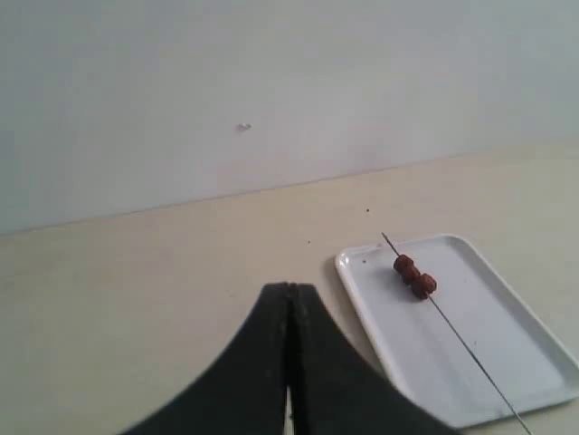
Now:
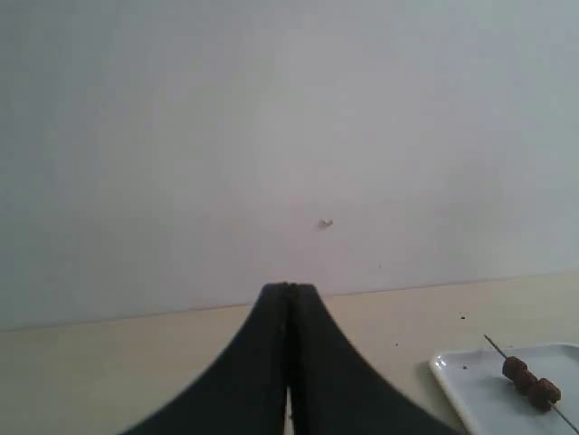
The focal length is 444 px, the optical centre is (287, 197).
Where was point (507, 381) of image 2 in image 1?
[396, 273]
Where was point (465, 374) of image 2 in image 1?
[363, 268]
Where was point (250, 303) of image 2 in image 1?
[172, 204]
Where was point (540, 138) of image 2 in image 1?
[454, 32]
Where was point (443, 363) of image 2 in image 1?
[347, 260]
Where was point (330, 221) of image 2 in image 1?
[248, 124]
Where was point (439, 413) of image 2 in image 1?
[338, 309]
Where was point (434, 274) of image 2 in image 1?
[346, 166]
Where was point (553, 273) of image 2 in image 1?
[450, 157]
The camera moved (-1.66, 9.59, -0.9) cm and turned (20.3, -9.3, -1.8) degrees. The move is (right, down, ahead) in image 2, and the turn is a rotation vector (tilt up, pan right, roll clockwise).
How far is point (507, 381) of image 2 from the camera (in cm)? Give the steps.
Match in image 1: (396, 273)
Lens distortion: small
Corrected for the turn = (396, 273) rotated by (-20.3, 9.3, 1.8) degrees = (494, 470)
Shift in y = 470 − 381 = 89 px
Pixels from centre = 470 − 197 = 273 px
Depth = (focal length × move down − pixels from centre × move ahead) ÷ shift = (444 × 9.59 − 273 × (-0.9)) ÷ 89 = (4257.96 − (-245.7)) ÷ 89 = 4503.66 ÷ 89 = 50.6 cm
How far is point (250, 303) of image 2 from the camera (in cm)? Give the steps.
Match in image 1: (172, 204)
Lens distortion: small
Corrected for the turn = (172, 204) rotated by (-20.3, 9.3, 1.8) degrees = (239, 364)
Shift in y = 364 − 303 = 61 px
Pixels from centre = 364 − 197 = 167 px
Depth = (focal length × move down − pixels from centre × move ahead) ÷ shift = (444 × 9.59 − 167 × (-0.9)) ÷ 61 = (4257.96 − (-150.3)) ÷ 61 = 4408.26 ÷ 61 = 72.3 cm
